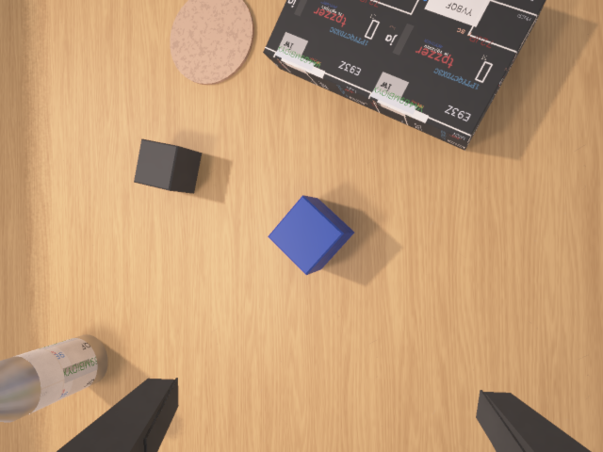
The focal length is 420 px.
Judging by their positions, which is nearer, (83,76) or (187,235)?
(187,235)

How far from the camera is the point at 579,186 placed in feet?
1.027

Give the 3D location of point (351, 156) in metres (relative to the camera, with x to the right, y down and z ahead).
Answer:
(0.044, -0.061, 0.368)

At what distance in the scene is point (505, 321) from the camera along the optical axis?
33.0cm

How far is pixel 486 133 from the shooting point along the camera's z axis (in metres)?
0.333

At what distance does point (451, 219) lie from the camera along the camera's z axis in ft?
1.122

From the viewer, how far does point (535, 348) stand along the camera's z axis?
323 mm

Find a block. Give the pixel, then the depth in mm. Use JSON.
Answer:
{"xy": [310, 234], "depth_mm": 333}

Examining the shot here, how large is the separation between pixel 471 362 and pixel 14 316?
0.508 m

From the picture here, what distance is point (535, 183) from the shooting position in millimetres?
322

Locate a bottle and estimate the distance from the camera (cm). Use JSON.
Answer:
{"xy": [49, 375], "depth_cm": 38.9}

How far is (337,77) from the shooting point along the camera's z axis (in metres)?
0.329

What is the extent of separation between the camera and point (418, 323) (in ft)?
1.151

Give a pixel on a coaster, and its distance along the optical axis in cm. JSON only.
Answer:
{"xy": [211, 40], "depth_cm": 40.8}

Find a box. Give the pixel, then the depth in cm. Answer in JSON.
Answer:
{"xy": [407, 56], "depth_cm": 31.2}

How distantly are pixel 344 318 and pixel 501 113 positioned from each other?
0.700 feet

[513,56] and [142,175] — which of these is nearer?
[513,56]

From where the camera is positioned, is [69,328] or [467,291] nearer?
[467,291]

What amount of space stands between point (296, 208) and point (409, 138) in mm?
113

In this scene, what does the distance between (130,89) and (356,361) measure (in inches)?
14.12

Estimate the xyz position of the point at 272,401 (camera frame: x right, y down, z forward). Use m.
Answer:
(-0.027, 0.166, 0.394)
